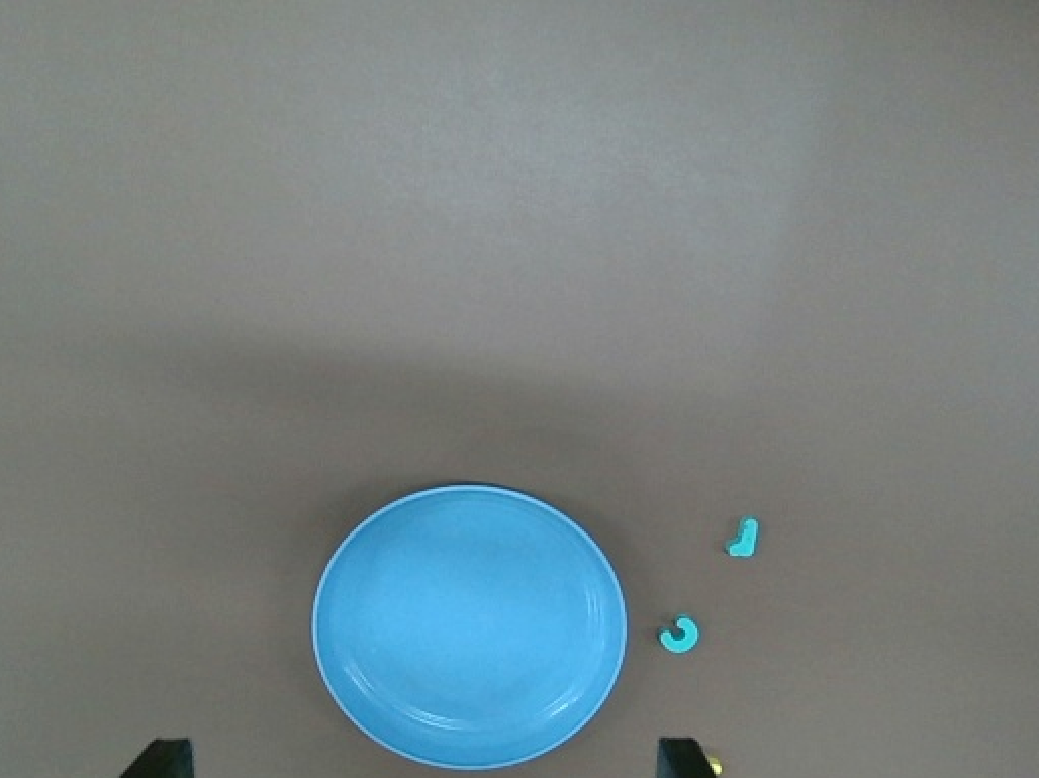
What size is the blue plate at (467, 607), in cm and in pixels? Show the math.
Real size ≈ 19.7 cm
Edge pixels: (314, 627), (625, 627)
Size in the image = 625 − 314 = 311 px
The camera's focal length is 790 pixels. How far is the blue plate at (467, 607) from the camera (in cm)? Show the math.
Depth = focal length × real size ÷ size in the image = 790 × 19.7 ÷ 311 = 50.0 cm
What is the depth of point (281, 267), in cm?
46.0
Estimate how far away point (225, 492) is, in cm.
49.6
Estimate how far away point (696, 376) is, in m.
0.47
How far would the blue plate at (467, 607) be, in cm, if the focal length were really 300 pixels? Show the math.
Depth = focal length × real size ÷ size in the image = 300 × 19.7 ÷ 311 = 19.0 cm
